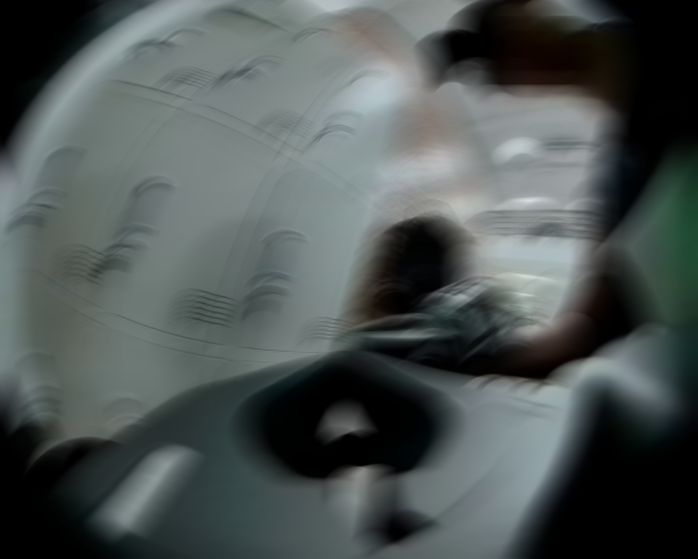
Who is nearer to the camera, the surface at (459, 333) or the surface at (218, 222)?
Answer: surface at (459, 333)
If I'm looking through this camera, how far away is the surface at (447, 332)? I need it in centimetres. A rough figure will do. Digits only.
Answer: 16
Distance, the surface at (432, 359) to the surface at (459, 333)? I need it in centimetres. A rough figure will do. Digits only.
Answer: 4
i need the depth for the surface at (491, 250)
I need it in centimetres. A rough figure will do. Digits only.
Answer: 368
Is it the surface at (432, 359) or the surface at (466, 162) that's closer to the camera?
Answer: surface at (432, 359)
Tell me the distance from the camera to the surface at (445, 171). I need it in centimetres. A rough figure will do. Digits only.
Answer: 205
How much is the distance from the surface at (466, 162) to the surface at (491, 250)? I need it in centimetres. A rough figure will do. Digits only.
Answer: 242
